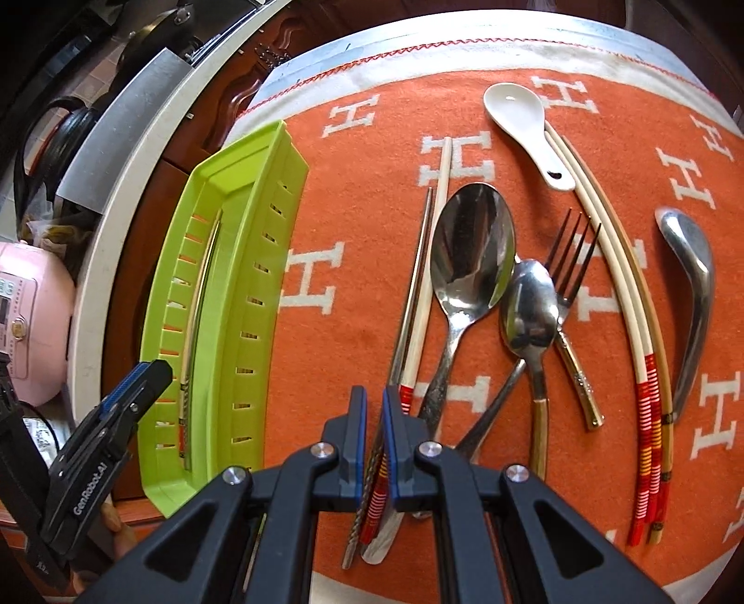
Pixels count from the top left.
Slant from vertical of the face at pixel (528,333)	70 deg
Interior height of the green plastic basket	4.5 cm
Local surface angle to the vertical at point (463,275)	65 deg
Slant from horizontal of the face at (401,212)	0 deg
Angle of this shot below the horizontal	62 deg
